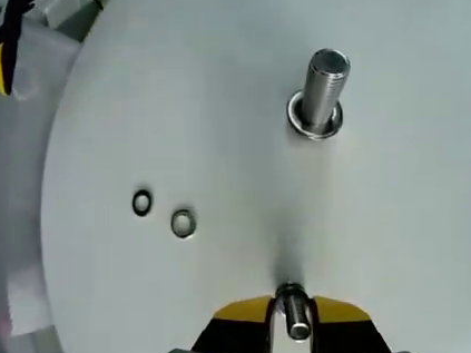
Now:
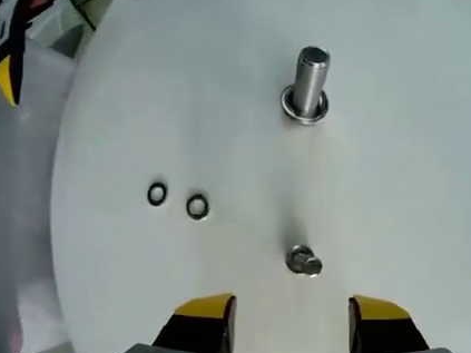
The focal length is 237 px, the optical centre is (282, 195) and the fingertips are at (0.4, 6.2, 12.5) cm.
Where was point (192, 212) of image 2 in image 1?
[177, 229]
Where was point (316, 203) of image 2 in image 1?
[316, 232]
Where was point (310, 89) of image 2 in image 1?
[322, 101]
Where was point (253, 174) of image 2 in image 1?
[247, 192]
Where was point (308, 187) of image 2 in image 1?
[309, 213]
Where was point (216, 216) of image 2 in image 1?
[202, 236]
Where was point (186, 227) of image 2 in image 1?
[170, 244]
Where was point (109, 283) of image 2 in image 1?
[94, 288]
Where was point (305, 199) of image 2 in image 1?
[303, 227]
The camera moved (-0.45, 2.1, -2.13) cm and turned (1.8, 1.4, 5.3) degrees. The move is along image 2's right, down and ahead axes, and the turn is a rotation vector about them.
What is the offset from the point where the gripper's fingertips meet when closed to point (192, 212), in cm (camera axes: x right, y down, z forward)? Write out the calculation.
In image 1: (177, 229)
Lens distortion: small
With the camera's turn undone = (177, 229) rotated by (-1.8, -1.4, -5.3) degrees = (173, 247)
Disparity in y = 247 - 212 = 35 px
Pixels from centre = 247 - 195 = 52 px
Depth = (focal length * move down - pixels from centre * move ahead) / disparity = (237 * 2.1 - 52 * (-2.13)) / 35 = (497.7 - (-110.76)) / 35 = 608.46 / 35 = 17.4 cm
Right of the camera ≈ -6.9 cm
Down from the camera ≈ 1.3 cm
Offset = (right, down, depth) - fingertips = (-6.9, 1.3, 17.4) - (0.4, 6.2, 12.5) = (-7.3, -4.9, 4.9) cm
Is that point where the fingertips would close? no
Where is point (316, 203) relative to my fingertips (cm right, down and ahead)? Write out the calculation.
In image 1: (316, 232)
Lens distortion: small
With the camera's turn undone = (316, 232) rotated by (-1.8, -1.4, -5.3) degrees = (314, 236)
Disparity in y = 236 - 203 = 33 px
Pixels from centre = 236 - 195 = 41 px
Depth = (focal length * move down - pixels from centre * move ahead) / disparity = (237 * 2.1 - 41 * (-2.13)) / 33 = (497.7 - (-87.33)) / 33 = 585.03 / 33 = 17.7 cm
Right of the camera = (x - centre x) * depth / focal length = (316 - 282) * 17.7 / 237 = 2.5 cm
Down from the camera = (y - centre y) * depth / focal length = (203 - 195) * 17.7 / 237 = 0.6 cm
Offset = (right, down, depth) - fingertips = (2.5, 0.6, 17.7) - (0.4, 6.2, 12.5) = (2.1, -5.6, 5.2) cm
Is that point where the fingertips would close? no
